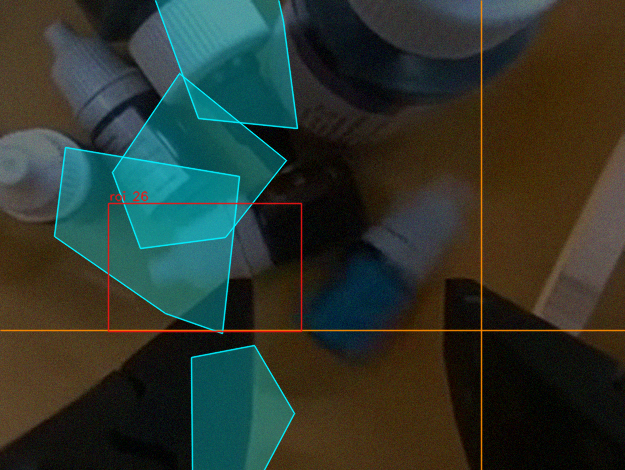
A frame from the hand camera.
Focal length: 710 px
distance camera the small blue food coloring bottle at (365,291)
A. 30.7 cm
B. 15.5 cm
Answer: B. 15.5 cm
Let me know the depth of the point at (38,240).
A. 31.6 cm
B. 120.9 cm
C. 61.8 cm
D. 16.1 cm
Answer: D. 16.1 cm
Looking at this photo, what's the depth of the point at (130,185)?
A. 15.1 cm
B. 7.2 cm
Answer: A. 15.1 cm
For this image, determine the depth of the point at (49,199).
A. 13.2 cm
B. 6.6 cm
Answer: A. 13.2 cm
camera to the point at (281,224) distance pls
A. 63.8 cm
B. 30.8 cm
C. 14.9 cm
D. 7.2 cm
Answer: C. 14.9 cm
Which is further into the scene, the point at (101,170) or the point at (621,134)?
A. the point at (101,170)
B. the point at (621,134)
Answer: A. the point at (101,170)
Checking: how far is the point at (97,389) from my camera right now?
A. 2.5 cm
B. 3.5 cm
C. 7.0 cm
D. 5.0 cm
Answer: C. 7.0 cm
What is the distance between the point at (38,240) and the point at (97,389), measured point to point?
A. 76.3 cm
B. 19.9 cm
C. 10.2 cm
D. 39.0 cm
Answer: C. 10.2 cm
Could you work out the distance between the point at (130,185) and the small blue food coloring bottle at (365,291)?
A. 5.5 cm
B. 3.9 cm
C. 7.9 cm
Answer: A. 5.5 cm
